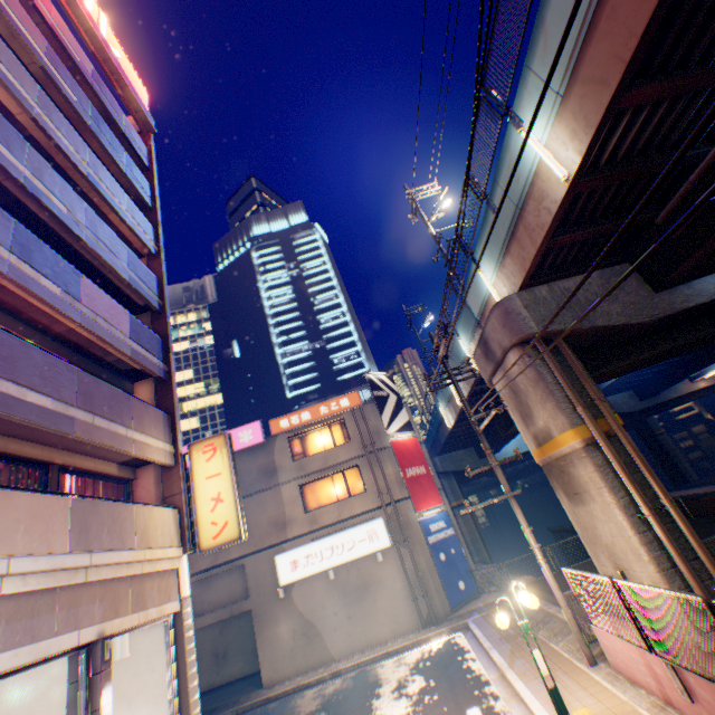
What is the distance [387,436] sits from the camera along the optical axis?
21984 mm

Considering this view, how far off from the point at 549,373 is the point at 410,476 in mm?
13003

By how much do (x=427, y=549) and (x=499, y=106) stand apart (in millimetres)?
19335

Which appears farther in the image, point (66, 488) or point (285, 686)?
point (285, 686)

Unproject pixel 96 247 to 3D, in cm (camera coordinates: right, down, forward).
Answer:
(-829, -350, 1136)

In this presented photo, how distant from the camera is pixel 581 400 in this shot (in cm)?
981

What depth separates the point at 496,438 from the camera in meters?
27.2

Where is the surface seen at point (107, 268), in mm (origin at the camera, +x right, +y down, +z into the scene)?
(-8654, -3078, 12391)

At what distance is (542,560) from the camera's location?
31.8 feet

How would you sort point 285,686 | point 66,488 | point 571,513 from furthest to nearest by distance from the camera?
1. point 285,686
2. point 571,513
3. point 66,488

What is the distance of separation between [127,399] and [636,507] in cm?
1372

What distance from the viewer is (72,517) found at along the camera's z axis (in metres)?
7.26

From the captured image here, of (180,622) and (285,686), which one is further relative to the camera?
(285,686)

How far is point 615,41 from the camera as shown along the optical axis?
227 inches

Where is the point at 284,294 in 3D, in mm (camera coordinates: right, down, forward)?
(-12748, -10997, 62281)

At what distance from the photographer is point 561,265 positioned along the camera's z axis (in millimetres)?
11109

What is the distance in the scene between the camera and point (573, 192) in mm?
7957

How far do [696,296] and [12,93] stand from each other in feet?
65.8

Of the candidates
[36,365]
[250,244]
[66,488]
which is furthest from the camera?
[250,244]

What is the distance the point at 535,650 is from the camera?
770cm

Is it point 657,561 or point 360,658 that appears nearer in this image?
point 657,561

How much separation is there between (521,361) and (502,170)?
17.7 ft

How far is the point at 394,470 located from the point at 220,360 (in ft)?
147
